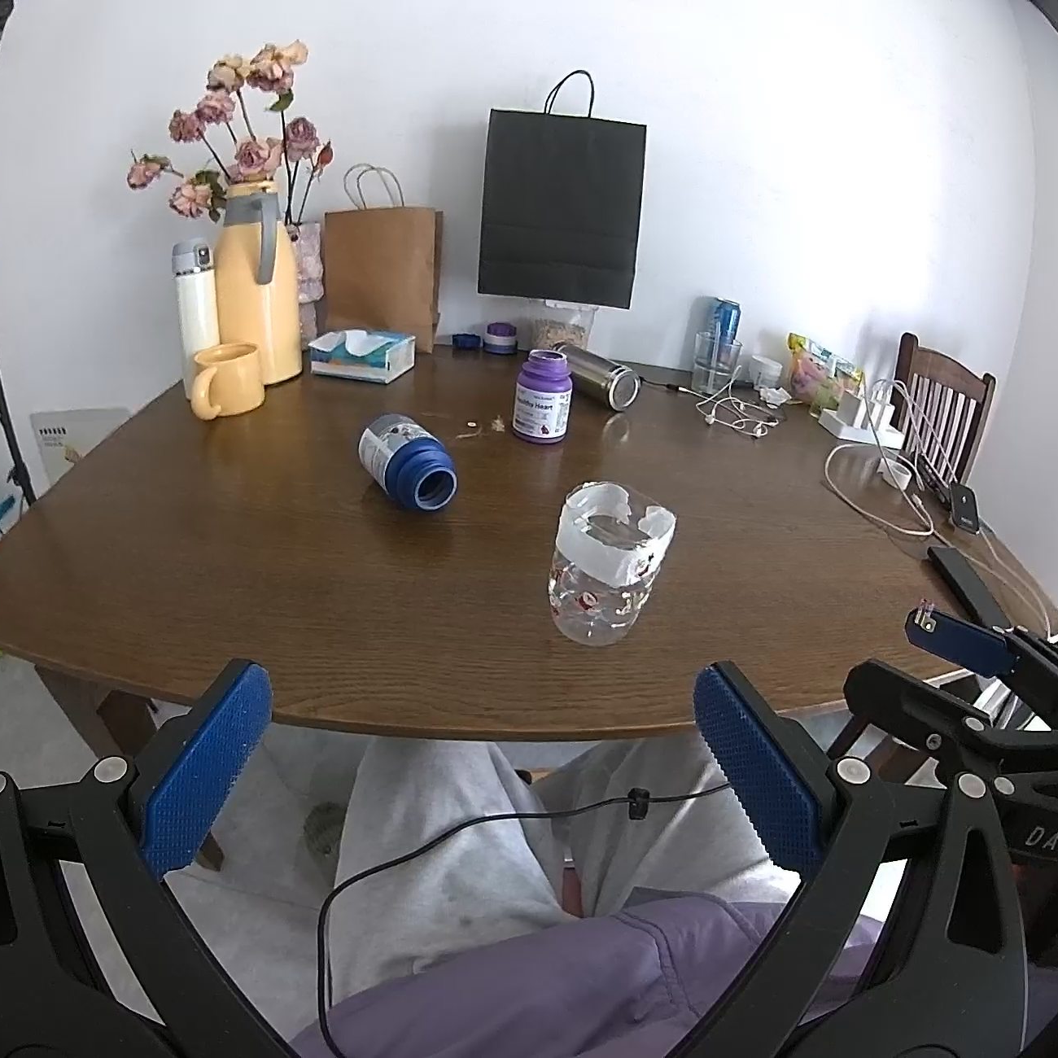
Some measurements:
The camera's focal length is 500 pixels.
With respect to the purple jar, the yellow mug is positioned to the left in the frame.
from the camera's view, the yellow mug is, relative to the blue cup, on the left.
